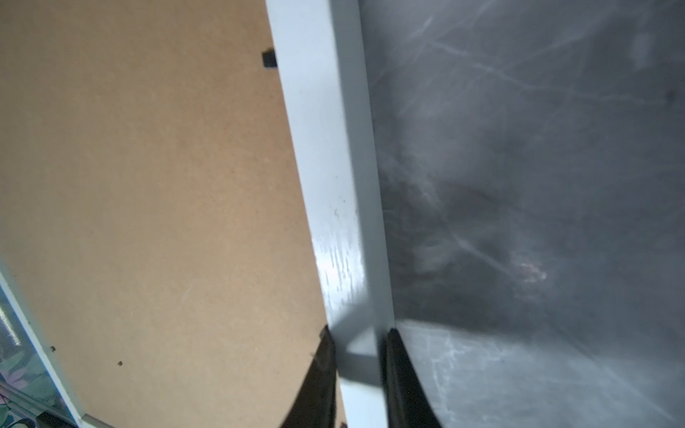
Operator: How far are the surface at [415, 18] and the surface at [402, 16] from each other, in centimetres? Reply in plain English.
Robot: That's roughly 0.4 centimetres.
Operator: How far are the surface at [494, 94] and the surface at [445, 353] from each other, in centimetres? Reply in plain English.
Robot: That's roughly 9.5 centimetres.
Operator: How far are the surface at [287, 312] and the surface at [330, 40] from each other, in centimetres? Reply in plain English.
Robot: That's roughly 11.8 centimetres.
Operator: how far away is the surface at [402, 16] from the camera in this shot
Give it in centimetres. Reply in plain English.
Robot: The camera is 7.5 centimetres from the surface at [402, 16].
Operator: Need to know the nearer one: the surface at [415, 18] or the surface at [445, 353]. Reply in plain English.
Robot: The surface at [415, 18] is closer.
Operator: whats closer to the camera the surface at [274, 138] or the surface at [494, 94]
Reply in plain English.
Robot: The closer one is the surface at [494, 94].
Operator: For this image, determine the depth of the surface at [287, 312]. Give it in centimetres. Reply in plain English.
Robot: Estimated at 12.8 centimetres.
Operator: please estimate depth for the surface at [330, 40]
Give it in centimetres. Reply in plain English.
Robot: Somewhere near 6.0 centimetres.
